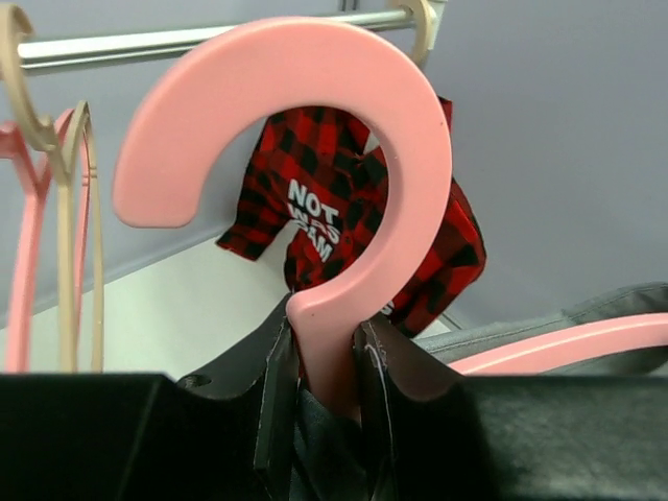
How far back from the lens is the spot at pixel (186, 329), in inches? 28.7 inches
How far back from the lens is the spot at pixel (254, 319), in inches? 30.2 inches
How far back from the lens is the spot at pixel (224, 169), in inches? 33.0 inches
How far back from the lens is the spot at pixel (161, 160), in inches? 3.0 inches
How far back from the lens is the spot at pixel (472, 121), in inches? 27.4 inches
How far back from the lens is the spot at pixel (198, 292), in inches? 31.2 inches
